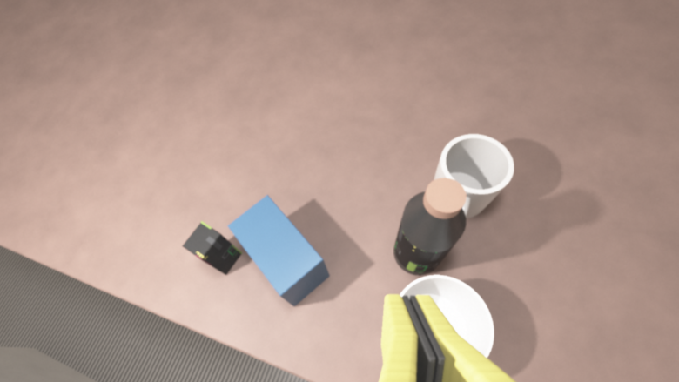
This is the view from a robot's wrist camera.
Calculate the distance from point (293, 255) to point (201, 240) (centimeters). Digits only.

10.4

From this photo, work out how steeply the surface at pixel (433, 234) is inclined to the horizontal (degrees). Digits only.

67

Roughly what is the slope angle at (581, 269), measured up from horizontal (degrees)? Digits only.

0

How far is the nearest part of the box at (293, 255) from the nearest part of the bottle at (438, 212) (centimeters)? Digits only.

8.0

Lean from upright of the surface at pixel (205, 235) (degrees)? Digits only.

90

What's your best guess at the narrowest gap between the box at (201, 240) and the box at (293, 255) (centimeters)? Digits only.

1.1

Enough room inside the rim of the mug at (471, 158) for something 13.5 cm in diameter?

no

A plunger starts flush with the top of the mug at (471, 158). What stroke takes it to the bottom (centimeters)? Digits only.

7.5

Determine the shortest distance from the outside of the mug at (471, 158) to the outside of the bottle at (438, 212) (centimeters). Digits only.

0.7

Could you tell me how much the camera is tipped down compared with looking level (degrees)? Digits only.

65

